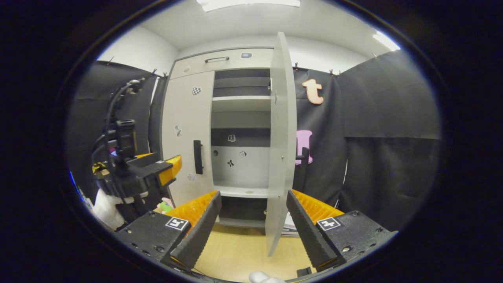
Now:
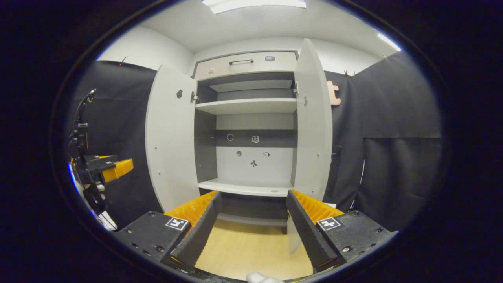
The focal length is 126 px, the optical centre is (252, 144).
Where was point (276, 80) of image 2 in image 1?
[253, 78]
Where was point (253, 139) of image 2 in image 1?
[229, 138]
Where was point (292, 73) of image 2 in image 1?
[268, 70]
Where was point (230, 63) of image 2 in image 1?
[206, 60]
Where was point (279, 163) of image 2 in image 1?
[256, 163]
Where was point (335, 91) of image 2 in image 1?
[318, 90]
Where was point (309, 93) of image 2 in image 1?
[278, 90]
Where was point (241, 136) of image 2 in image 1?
[217, 135]
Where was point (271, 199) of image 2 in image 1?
[246, 200]
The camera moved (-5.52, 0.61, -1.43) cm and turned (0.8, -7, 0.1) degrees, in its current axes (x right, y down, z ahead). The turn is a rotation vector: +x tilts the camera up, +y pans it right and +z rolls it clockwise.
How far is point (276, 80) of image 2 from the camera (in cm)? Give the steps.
Same point in image 1: (253, 78)
Lens distortion: too large to triangulate
Estimated depth ≈ 56.7 cm
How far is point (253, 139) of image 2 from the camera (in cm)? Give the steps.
Same point in image 1: (229, 138)
Lens distortion: small
Corrected for the turn = (229, 138) rotated by (-0.8, 7, -0.1) degrees = (245, 140)
Shift in x = 245 - 253 = -8 px, too small to triangulate
Estimated depth ≈ 81.3 cm
